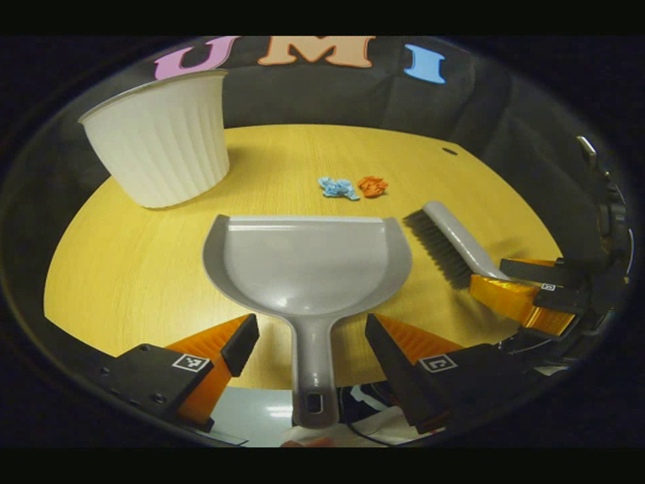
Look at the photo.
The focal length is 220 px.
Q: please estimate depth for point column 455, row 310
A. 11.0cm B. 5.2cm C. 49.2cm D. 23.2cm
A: D.
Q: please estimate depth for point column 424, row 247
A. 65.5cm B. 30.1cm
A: B.
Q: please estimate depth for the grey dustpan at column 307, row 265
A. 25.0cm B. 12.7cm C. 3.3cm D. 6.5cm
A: A.
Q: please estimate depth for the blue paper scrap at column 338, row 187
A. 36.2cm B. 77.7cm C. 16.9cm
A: A.
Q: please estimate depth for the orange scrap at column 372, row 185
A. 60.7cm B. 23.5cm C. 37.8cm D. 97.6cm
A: C.
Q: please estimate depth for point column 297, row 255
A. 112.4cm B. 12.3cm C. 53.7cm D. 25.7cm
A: D.
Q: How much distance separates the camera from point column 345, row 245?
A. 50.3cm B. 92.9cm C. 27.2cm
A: C.
